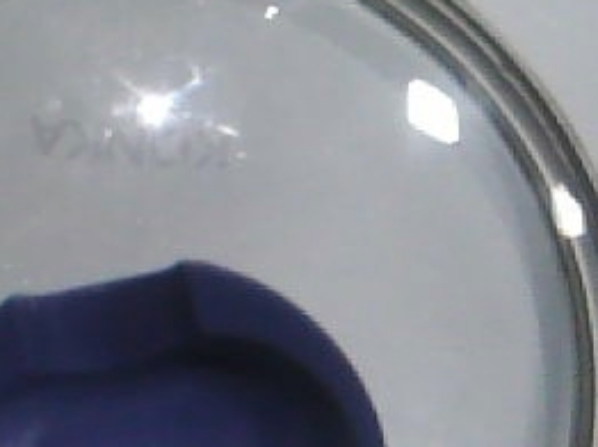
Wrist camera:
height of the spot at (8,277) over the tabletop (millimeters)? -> 0 mm
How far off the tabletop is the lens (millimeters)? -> 193 mm
